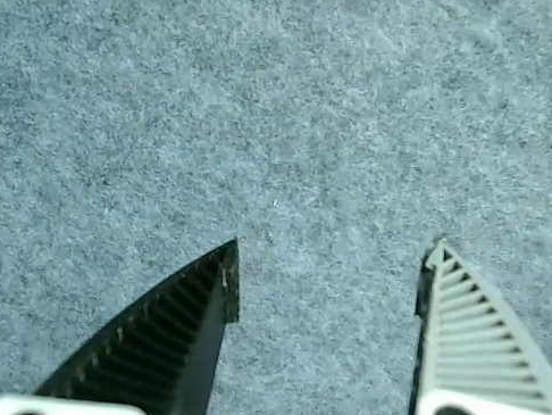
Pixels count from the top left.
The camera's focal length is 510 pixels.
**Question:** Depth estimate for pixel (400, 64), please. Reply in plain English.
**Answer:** The depth is 7.6 in.

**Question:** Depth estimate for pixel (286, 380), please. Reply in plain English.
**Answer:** The depth is 9.0 in.

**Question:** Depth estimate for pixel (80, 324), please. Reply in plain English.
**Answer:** The depth is 8.7 in.

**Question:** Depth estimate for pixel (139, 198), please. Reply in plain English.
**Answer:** The depth is 8.1 in.

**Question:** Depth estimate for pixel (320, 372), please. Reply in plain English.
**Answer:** The depth is 9.0 in.

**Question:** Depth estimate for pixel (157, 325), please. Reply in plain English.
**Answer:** The depth is 4.0 in.

